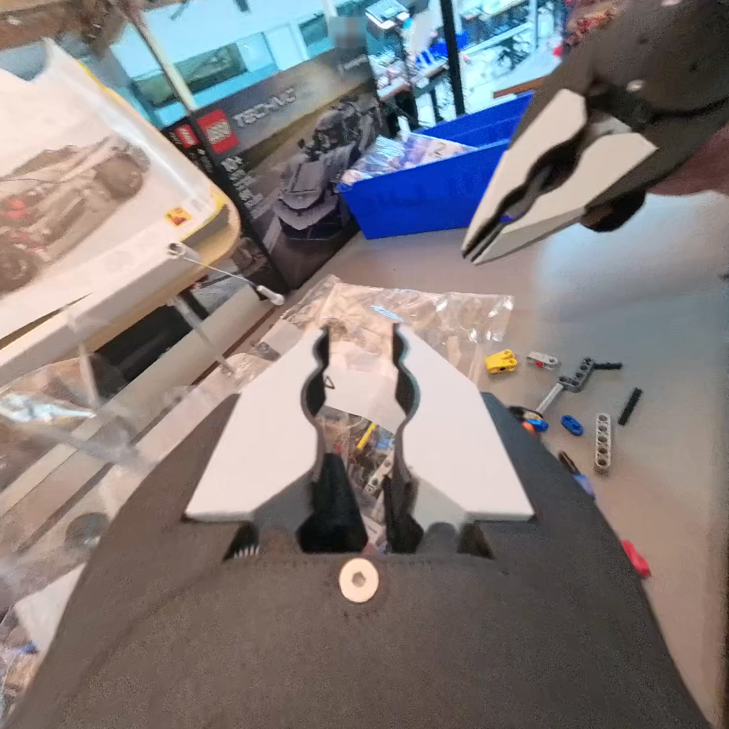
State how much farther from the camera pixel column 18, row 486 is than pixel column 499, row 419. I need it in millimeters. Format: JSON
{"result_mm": 48}
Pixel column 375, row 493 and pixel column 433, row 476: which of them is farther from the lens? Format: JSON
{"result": "pixel column 375, row 493"}
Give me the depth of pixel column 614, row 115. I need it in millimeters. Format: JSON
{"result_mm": 183}
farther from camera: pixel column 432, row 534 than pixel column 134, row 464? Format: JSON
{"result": false}
